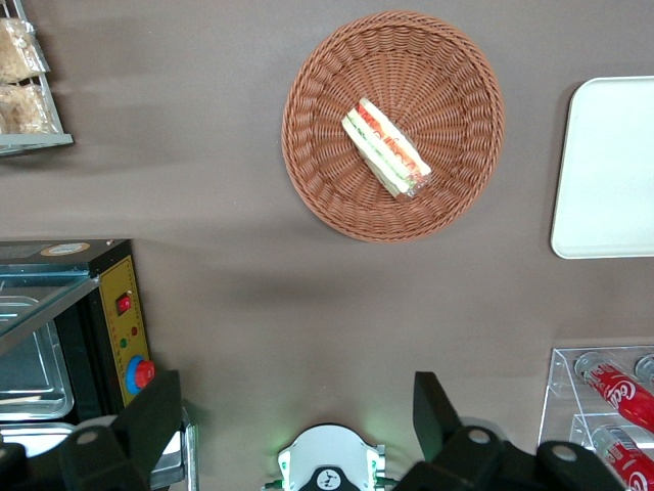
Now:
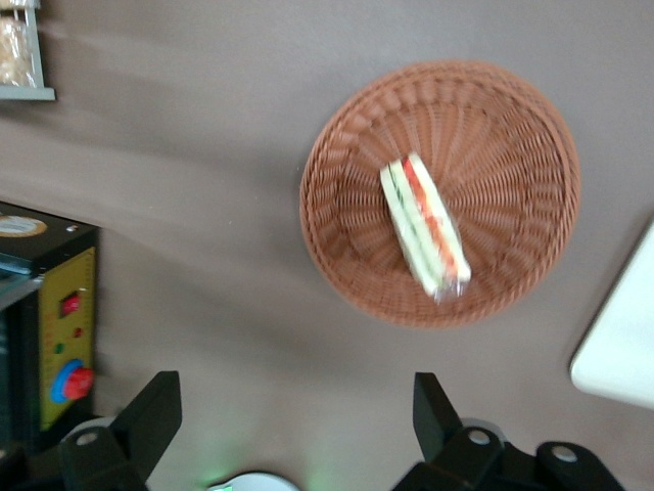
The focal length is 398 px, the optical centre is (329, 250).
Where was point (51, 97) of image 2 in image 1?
[70, 140]
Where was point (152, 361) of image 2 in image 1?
[201, 347]
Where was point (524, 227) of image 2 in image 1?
[469, 133]
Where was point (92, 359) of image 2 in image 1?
[150, 358]
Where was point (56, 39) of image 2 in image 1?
[64, 94]
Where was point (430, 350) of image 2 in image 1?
[430, 265]
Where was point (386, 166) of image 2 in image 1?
[345, 116]
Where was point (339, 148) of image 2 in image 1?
[304, 112]
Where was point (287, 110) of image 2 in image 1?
[256, 97]
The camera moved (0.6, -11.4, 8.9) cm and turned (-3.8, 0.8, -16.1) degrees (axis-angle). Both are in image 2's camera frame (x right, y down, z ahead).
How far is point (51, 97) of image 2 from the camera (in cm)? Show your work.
Same point in image 1: (70, 140)
Lens distortion: small
Without the rotation = (70, 140) rotated by (3.8, -0.8, 16.1) degrees = (101, 39)
Shift in y = 39 - 97 = -58 px
Pixels from centre = 39 - 250 = -211 px
Depth = (focal length · move down - pixels from centre · move ahead) / shift = (398 · (-11.4) - (-211) · 8.9) / (-58) = (-4537.2 - (-1877.9)) / (-58) = -2659.3 / (-58) = 45.9 cm
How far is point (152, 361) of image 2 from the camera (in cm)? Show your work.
Same point in image 1: (201, 347)
Lens distortion: small
Without the rotation = (201, 347) rotated by (3.8, -0.8, 16.1) degrees = (178, 281)
Shift in y = 281 - 361 = -80 px
Pixels from centre = 281 - 250 = 31 px
Depth = (focal length · move down - pixels from centre · move ahead) / shift = (398 · (-11.4) - 31 · 8.9) / (-80) = (-4537.2 - 275.9) / (-80) = -4813.1 / (-80) = 60.2 cm
